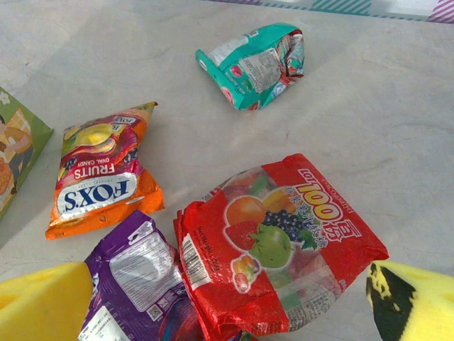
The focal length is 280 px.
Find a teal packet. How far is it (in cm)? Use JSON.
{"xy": [256, 65], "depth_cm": 35.6}
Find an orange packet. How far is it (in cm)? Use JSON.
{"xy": [104, 184], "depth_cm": 30.5}
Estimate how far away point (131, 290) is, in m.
0.261
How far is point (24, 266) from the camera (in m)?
0.312
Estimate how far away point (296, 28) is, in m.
0.353
